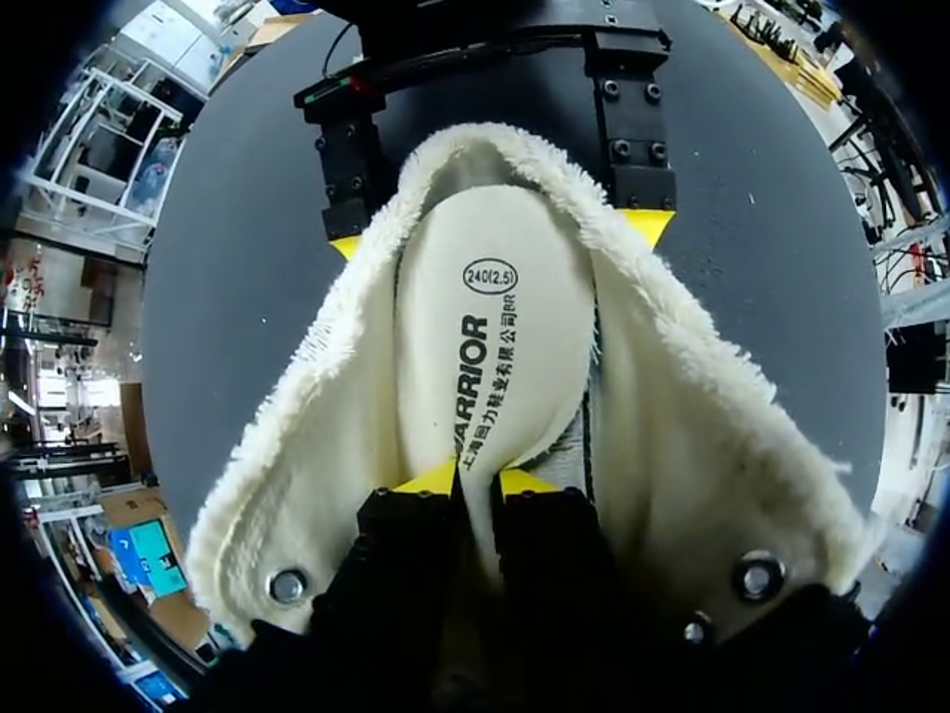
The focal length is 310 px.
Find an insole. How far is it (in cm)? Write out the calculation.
Position in the image: (496, 282)
Edges: (398, 379), (587, 379)
Size in pixels = 587 − 398 = 189 px
Physical size ≈ 5.9 cm
Depth = focal length × physical size ÷ size in pixels = 310 × 5.9 ÷ 189 = 9.7 cm
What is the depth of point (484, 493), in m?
0.093
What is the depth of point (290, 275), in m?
0.143
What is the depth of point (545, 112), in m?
0.120
